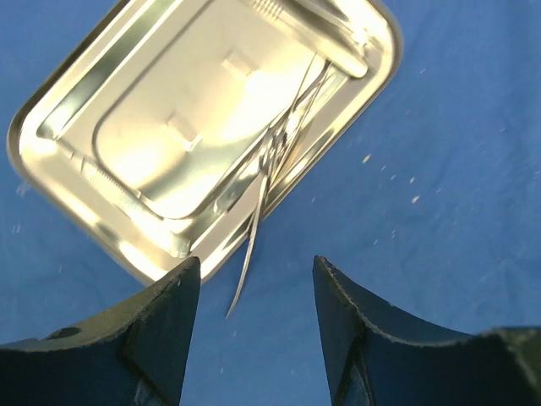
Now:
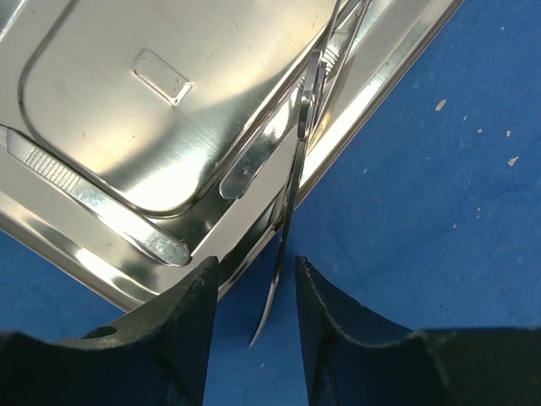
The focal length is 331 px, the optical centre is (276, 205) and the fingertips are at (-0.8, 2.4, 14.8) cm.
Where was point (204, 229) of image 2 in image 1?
[201, 231]
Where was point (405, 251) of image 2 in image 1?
[340, 257]
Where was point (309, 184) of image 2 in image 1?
[273, 206]
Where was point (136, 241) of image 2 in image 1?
[155, 237]
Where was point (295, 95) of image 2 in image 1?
[268, 146]
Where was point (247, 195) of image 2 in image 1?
[232, 210]
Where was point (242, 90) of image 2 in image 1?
[234, 141]
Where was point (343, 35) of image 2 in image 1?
[301, 111]
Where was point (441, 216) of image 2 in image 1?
[366, 234]
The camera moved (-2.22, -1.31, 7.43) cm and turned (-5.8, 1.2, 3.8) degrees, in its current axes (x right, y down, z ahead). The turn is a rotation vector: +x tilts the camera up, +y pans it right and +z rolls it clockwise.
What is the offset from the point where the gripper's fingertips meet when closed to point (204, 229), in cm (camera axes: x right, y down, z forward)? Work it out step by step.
Same point in image 1: (201, 231)
Lens distortion: small
Without the rotation = (201, 231) rotated by (5.8, -1.2, -3.8) degrees = (195, 203)
Shift in y = 203 - 229 = -26 px
Pixels from centre = 203 - 205 = -2 px
Depth = (focal length * move down - pixels from centre * move ahead) / shift = (331 * (-1.31) - (-2) * 7.43) / (-26) = (-433.61 - (-14.86)) / (-26) = -418.75 / (-26) = 16.1 cm
Right of the camera = (x - centre x) * depth / focal length = (204 - 276) * 16.1 / 331 = -3.5 cm
Down from the camera = (y - centre y) * depth / focal length = (229 - 205) * 16.1 / 331 = 1.2 cm
Offset = (right, down, depth) - fingertips = (-3.5, 1.2, 16.1) - (-0.8, 2.4, 14.8) = (-2.7, -1.2, 1.3) cm
Between the fingers? no
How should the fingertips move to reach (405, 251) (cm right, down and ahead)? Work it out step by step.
Same point in image 1: (340, 257)
Lens distortion: small
Without the rotation = (340, 257) rotated by (5.8, -1.2, -3.8) degrees = (334, 219)
Shift in x = 334 - 405 = -71 px
Pixels from centre = 334 - 276 = 58 px
Depth = (focal length * move right - pixels from centre * move ahead) / shift = (331 * (-2.22) - 58 * 7.43) / (-71) = (-734.82 - 430.94) / (-71) = -1165.76 / (-71) = 16.4 cm
Right of the camera = (x - centre x) * depth / focal length = (405 - 276) * 16.4 / 331 = 6.4 cm
Down from the camera = (y - centre y) * depth / focal length = (251 - 205) * 16.4 / 331 = 2.3 cm
Offset = (right, down, depth) - fingertips = (6.4, 2.3, 16.4) - (-0.8, 2.4, 14.8) = (7.2, -0.1, 1.6) cm
Between the fingers? no
